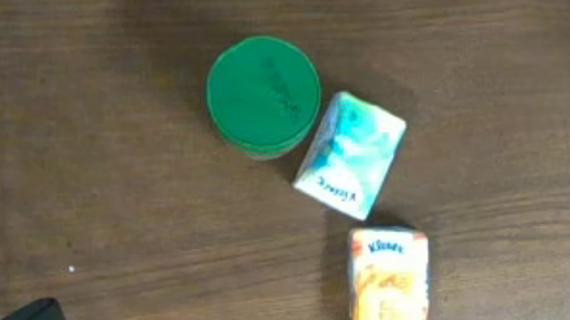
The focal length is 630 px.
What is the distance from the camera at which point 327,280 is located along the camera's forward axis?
1.450 feet

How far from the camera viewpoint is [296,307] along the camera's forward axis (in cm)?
44.0

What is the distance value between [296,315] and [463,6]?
26.0cm

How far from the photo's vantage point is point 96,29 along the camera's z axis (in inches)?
17.64

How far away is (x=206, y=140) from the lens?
0.446 meters

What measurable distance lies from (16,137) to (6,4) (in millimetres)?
91

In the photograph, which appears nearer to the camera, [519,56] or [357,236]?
[357,236]

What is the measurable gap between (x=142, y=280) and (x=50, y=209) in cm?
7.6

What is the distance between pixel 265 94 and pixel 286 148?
0.112ft

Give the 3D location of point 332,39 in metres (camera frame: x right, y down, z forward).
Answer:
(0.036, -0.089, 0.456)

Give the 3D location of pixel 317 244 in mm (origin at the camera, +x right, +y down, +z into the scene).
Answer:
(24, 58, 444)

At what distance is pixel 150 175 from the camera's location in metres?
0.442

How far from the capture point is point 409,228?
16.84 inches

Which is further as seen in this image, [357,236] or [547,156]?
[547,156]

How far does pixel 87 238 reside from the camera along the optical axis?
43.7cm

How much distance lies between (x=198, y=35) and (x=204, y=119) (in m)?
0.061

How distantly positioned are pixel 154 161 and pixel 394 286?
0.183m

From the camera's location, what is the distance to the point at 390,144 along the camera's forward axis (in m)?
0.425

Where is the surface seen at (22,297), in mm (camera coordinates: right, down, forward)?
(-164, 86, 433)

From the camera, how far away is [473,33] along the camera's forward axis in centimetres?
46.1
